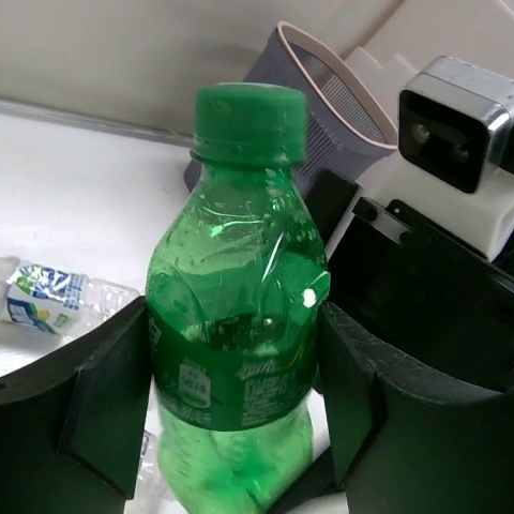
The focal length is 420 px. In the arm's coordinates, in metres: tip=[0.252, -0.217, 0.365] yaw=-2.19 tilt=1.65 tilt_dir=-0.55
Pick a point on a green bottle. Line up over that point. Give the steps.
Green bottle: at (238, 278)
Spot straight below the gripper: (238, 308)
Offset right in the image ~ -0.019 m
Offset up in the image ~ -0.018 m, after correcting for the viewing angle (in raw pixels, the point is above the landing spot)
Image right, in the arm's axes = (cos(yaw), sin(yaw)) = (cos(-2.19), sin(-2.19)) = (-0.580, -0.814)
Image up, in the arm's axes = (-sin(yaw), cos(yaw)) = (0.814, -0.580)
Move = offset right * image right + offset up * image up = -0.019 * (-0.580, -0.814) + (-0.018) * (0.814, -0.580) = (-0.004, 0.026) m
Goal = tip + move = (0.252, -0.217) + (-0.004, 0.026) = (0.248, -0.191) m
Length of the move = sqrt((-0.004)**2 + 0.026**2) = 0.026 m
Lined up already (within 0.02 m)? 0.026 >= 0.02, so no
